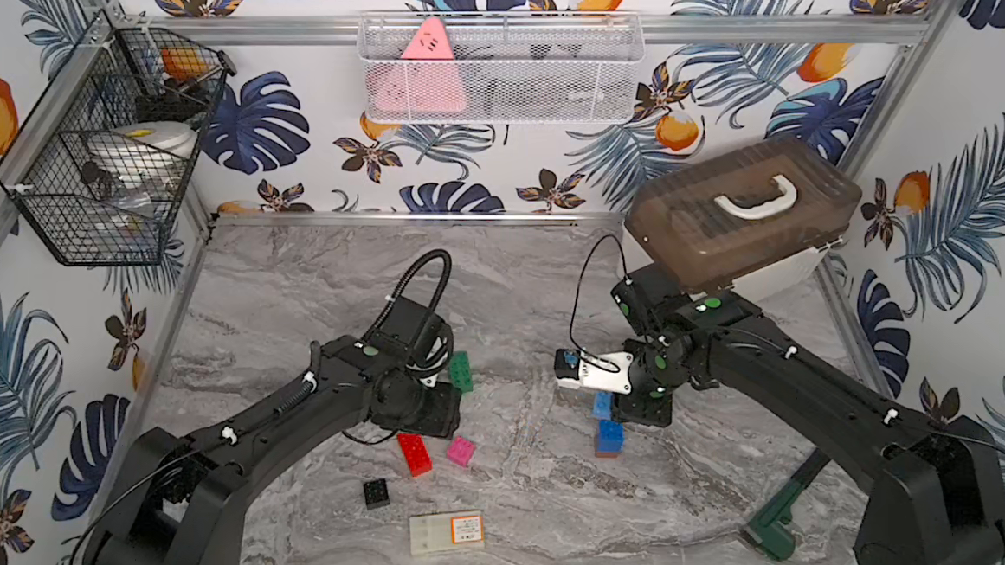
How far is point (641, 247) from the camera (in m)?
1.015
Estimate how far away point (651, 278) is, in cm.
70.8
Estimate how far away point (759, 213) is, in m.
0.953
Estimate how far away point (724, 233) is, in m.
0.940
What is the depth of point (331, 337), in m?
1.074
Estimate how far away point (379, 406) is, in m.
0.655
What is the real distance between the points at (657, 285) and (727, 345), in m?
0.130
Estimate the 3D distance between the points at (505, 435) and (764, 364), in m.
0.470
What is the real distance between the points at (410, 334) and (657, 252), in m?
0.467
